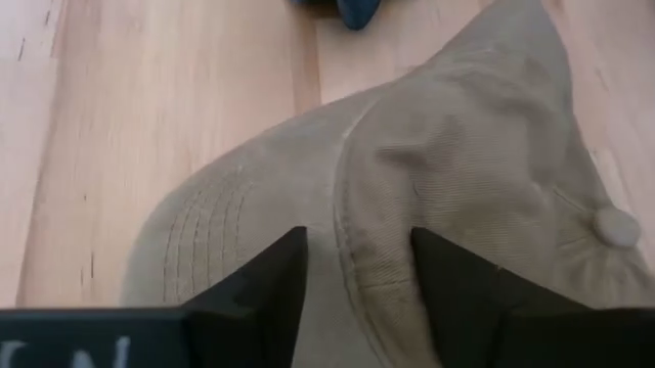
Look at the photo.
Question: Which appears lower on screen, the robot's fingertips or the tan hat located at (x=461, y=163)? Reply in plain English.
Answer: The robot's fingertips are lower in the picture.

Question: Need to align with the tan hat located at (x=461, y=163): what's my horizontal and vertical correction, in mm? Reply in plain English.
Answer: Aiming the tool tip at the tan hat located at (x=461, y=163) without moving forward requires 36 mm to the right and 23 mm up.

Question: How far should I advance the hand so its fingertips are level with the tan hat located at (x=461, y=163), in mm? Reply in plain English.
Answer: For the fingertips to be even with the tan hat located at (x=461, y=163), the arm must advance 17 mm.

